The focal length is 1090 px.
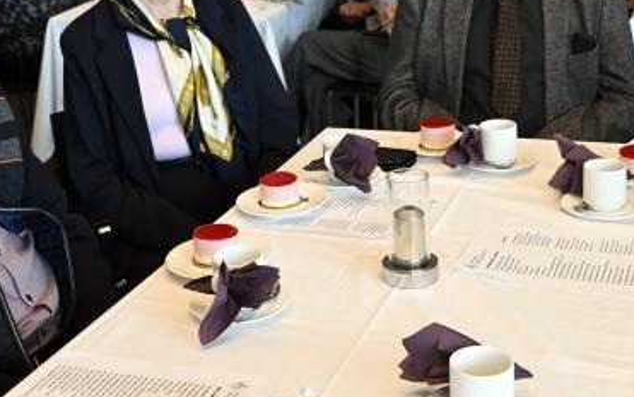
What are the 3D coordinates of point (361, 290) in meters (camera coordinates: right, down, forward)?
(0.07, 0.15, 1.77)

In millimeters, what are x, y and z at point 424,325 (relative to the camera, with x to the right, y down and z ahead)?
(161, 189, 1631)

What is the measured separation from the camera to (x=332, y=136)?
2.61 m

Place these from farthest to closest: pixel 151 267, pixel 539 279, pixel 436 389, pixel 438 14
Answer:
1. pixel 438 14
2. pixel 151 267
3. pixel 539 279
4. pixel 436 389

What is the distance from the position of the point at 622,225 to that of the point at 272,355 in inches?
30.3

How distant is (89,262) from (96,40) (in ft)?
2.03

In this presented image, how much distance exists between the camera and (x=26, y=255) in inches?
86.9

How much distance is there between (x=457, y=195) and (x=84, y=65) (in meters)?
1.03

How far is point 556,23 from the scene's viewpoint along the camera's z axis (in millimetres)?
2973

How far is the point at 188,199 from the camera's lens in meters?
2.77

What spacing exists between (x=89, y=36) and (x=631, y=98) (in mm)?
1477

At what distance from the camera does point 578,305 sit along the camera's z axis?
1.68 meters

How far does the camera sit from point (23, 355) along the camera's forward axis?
78.7 inches

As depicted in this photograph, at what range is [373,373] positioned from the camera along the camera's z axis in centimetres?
150

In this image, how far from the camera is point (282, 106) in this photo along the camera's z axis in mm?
2952

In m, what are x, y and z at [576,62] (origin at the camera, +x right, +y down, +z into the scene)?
(0.73, -0.38, 2.99)

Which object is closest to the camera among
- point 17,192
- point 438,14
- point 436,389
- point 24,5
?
point 436,389

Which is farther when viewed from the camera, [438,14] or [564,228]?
[438,14]

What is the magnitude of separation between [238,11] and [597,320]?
159 cm

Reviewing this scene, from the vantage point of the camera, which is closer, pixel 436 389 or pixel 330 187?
pixel 436 389

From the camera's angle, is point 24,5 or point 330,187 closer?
point 330,187

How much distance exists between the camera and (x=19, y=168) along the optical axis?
2153 mm

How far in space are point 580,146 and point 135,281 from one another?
1087 millimetres
